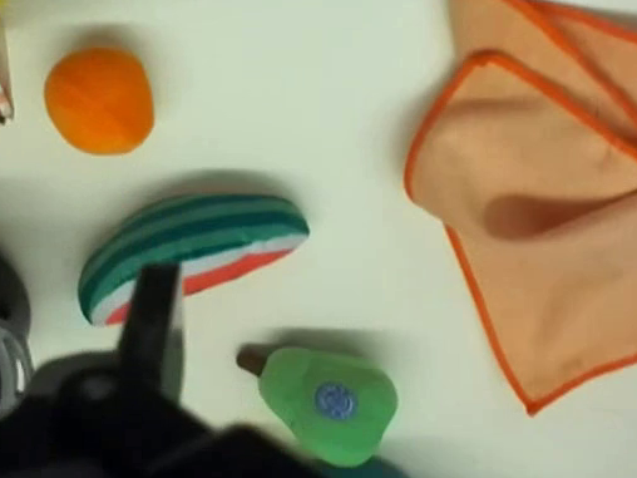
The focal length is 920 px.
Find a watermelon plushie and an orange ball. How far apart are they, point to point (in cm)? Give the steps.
Watermelon plushie: at (217, 232), depth ≈ 48.0 cm
Orange ball: at (99, 94), depth ≈ 44.8 cm
Difference in the image plane ≈ 8.9 cm
Depth difference = 48.0 - 44.8 = 3.2 cm
Distance = √(difference in the image plane² + depth difference²) = √(8.9² + 3.2²) = 9.5 cm
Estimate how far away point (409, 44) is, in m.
0.477
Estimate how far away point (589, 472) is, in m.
0.607
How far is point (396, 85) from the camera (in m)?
0.486
